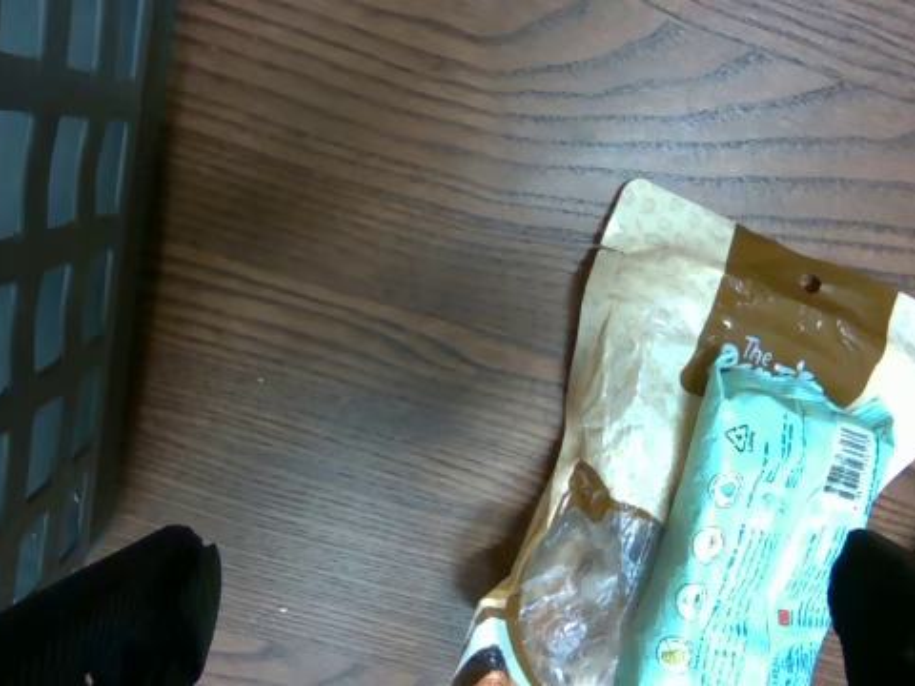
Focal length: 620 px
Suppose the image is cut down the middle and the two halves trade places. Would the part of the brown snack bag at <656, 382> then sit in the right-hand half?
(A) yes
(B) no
B
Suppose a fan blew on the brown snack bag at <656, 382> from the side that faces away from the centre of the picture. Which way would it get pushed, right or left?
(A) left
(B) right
A
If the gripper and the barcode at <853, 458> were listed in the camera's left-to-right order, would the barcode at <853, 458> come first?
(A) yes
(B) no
B
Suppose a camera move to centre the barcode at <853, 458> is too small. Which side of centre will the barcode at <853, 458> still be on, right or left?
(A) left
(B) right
B
